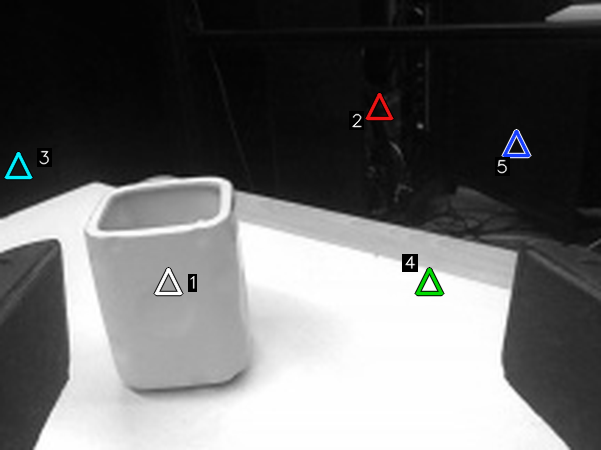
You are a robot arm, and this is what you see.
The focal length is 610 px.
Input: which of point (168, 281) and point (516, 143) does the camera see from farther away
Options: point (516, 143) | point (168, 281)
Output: point (516, 143)
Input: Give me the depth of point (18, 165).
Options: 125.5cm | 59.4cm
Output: 125.5cm
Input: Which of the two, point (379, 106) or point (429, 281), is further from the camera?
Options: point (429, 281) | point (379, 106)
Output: point (379, 106)
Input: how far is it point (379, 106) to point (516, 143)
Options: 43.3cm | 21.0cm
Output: 43.3cm
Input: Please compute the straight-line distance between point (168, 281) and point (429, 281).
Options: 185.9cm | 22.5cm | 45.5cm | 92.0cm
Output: 22.5cm
